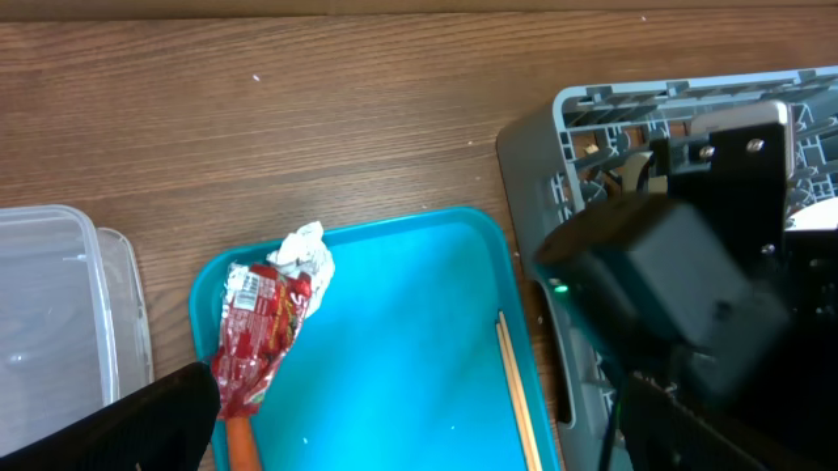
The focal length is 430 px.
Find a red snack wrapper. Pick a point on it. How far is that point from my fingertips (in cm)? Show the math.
Where the fingertips would meet: pixel (416, 387), depth ≈ 9.5 cm
Red snack wrapper: pixel (269, 296), depth ≈ 35.9 cm
Ahead = object depth - fingertip depth = 35.9 - 9.5 = 26.4 cm
Right of the fingertips ≈ -12.7 cm
Down from the fingertips ≈ 1.7 cm
Straight-line distance = √(ahead² + right² + down²) = √(26.4² + (-12.7)² + 1.7²) = 29.3 cm
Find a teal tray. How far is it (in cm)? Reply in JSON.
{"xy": [388, 399], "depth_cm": 40.5}
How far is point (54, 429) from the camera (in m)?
0.332
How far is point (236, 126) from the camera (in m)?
0.405
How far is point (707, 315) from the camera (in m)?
0.154
